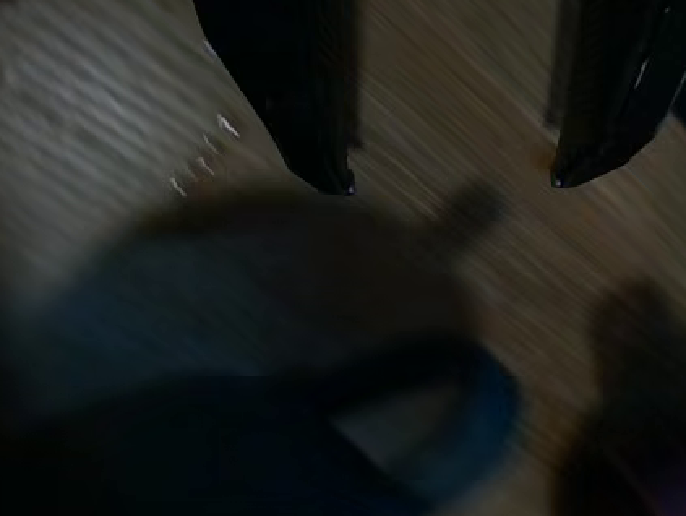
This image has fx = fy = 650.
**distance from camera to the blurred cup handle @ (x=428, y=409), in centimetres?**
The depth is 15.4 centimetres.

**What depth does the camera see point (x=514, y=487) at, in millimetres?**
179 millimetres from the camera.

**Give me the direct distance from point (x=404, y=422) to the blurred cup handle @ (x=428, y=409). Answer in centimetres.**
My estimate is 0.7 centimetres.

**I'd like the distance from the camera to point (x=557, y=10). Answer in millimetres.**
Somewhere near 116 millimetres.

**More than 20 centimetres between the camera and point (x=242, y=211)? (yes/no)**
no

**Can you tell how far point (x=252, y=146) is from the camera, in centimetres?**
Point (x=252, y=146) sits about 12.1 centimetres away.

